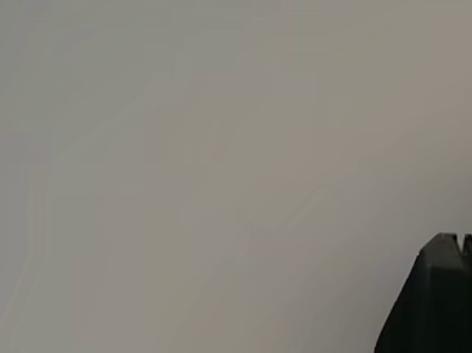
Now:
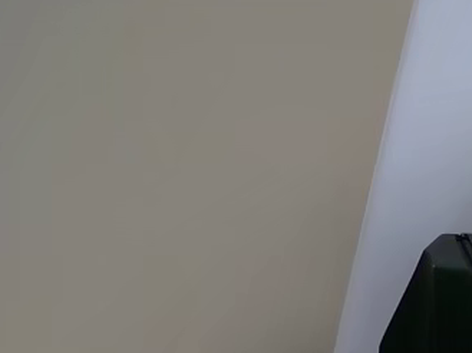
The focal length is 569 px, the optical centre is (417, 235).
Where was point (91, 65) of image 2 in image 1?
out of view
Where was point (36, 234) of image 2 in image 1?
out of view
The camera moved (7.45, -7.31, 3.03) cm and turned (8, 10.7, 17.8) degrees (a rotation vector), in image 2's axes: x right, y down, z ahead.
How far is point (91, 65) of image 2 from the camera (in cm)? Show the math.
Same point in image 1: out of view, so can't triangulate
Depth by eye ≈ 20.4 cm
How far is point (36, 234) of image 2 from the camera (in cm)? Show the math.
Same point in image 1: out of view, so can't triangulate
Depth by eye ≈ 18.7 cm
